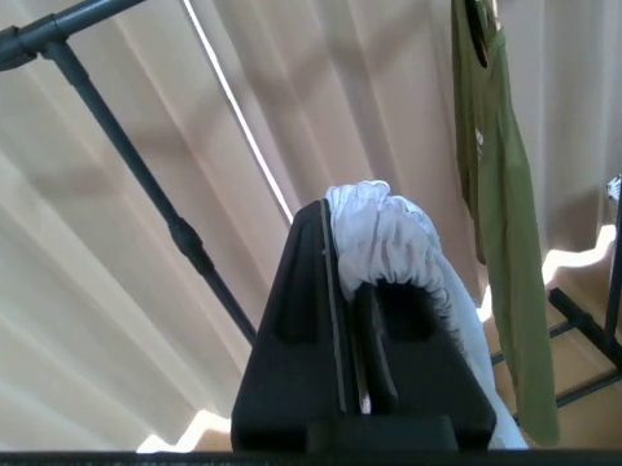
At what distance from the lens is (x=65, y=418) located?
114.6cm

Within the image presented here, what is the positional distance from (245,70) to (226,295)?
39.0 centimetres

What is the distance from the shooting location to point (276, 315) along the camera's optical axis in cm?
8.6

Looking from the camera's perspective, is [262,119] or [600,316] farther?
[600,316]

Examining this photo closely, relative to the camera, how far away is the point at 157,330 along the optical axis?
3.441ft

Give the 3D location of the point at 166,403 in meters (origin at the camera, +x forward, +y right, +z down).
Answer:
(1.231, -0.426, 0.501)

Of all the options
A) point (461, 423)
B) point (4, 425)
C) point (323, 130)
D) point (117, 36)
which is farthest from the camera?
point (4, 425)

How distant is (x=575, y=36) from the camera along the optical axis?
0.900 metres

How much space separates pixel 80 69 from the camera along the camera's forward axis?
0.448m

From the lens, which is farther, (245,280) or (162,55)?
(245,280)

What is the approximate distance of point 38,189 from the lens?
76.6cm

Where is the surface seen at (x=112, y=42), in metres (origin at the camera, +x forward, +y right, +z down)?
(0.703, -0.336, -0.323)

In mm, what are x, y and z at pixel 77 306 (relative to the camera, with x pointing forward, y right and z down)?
(968, -544, 170)

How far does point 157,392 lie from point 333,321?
127.6 centimetres

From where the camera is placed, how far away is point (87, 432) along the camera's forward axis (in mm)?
1204

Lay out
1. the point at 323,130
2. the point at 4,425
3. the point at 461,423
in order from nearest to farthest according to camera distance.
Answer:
the point at 461,423 < the point at 323,130 < the point at 4,425

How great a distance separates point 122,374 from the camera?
1115mm

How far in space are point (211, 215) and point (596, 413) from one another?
1011 mm

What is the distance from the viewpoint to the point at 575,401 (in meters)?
1.032

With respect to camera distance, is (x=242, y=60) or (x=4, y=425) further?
(x=4, y=425)

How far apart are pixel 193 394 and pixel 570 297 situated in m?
1.130

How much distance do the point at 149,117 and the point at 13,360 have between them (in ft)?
2.281

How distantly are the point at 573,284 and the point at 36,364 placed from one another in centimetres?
146.0
